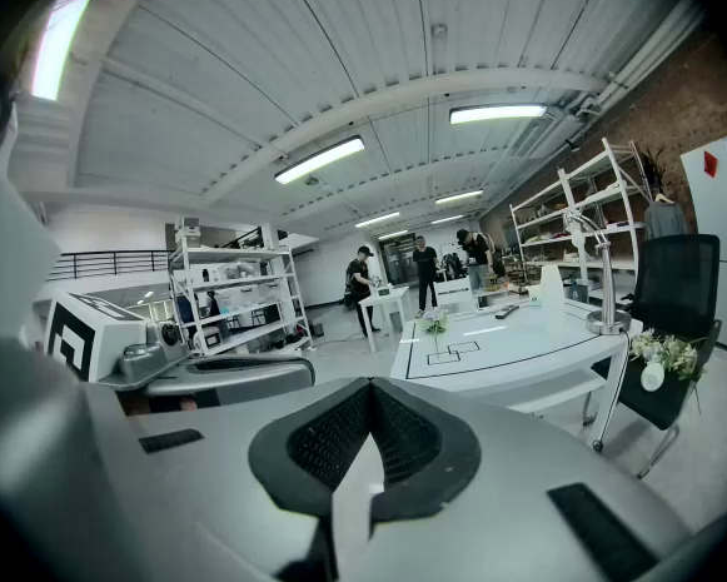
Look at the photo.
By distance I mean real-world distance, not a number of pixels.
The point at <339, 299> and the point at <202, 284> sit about 3.46 m from each other.
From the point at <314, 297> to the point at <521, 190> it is 6.15 m.
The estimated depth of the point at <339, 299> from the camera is 5.12 m.
